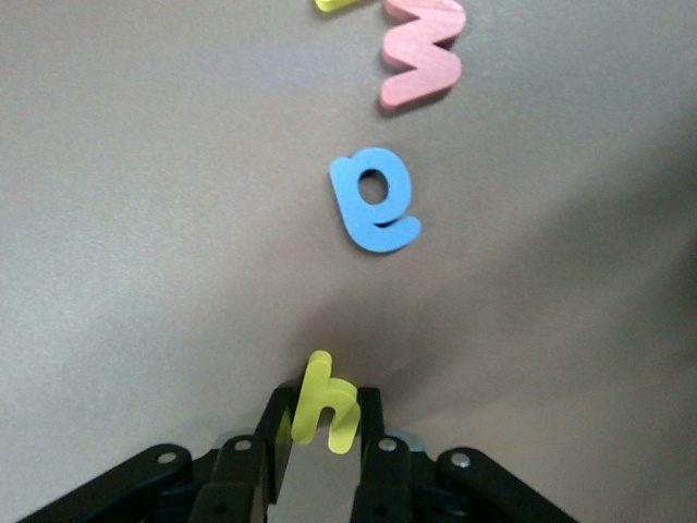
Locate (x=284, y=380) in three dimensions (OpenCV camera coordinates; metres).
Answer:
(-0.025, 0.042, 0.154)

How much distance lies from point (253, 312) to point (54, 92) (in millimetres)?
96

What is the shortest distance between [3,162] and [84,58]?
45 mm

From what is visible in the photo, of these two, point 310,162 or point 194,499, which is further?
point 310,162

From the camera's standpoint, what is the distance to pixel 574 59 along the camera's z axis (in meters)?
0.13

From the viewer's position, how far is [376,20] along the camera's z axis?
130 millimetres

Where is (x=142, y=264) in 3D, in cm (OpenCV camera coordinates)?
(-7.3, -0.1, 14.7)

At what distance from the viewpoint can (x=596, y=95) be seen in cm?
13.2

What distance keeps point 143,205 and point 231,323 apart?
50 mm

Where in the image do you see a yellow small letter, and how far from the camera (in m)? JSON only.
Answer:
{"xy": [323, 401], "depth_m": 0.146}

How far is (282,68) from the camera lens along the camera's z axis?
13.3 cm

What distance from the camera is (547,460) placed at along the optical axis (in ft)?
0.52

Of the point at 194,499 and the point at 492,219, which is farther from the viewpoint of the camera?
the point at 492,219

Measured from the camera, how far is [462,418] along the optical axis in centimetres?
15.6

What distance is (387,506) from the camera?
8.9 cm

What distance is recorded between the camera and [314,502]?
0.17 m

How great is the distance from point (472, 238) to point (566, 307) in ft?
0.14
